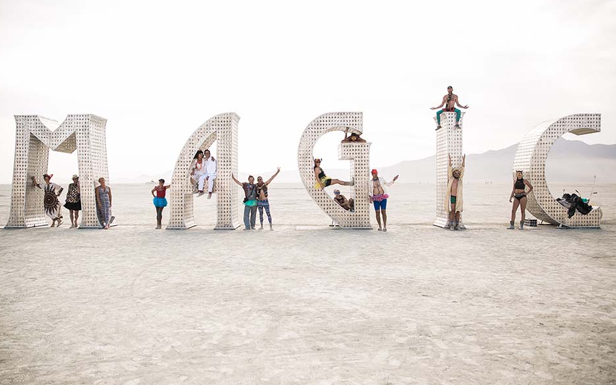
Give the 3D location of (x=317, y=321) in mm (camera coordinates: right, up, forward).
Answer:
(113, -1541, 4998)

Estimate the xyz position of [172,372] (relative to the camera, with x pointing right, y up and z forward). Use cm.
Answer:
(-120, -160, 372)

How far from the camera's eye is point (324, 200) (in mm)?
13839

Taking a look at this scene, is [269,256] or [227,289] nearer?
[227,289]

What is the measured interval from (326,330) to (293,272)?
9.88 feet

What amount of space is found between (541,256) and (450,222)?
4726 mm

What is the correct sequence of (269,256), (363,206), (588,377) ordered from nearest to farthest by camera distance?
(588,377) < (269,256) < (363,206)

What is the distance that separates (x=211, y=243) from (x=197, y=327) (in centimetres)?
636

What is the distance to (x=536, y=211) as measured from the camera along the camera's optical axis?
14.7 meters

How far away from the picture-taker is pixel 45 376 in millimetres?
3660

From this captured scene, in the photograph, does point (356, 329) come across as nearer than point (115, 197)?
Yes

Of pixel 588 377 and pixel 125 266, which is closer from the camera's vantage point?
pixel 588 377

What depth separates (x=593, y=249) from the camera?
33.0 ft

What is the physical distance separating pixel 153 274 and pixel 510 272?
646 centimetres

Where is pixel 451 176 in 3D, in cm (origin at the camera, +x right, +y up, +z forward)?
(470, 52, 1381)

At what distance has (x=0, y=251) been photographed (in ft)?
32.3

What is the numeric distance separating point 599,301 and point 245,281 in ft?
17.0

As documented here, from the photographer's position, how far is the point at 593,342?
437cm

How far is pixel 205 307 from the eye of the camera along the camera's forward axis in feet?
18.3

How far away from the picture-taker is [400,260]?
8763mm

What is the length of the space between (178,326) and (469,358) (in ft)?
10.4

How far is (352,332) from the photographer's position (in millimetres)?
4634

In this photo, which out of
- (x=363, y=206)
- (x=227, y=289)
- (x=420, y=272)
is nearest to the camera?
(x=227, y=289)
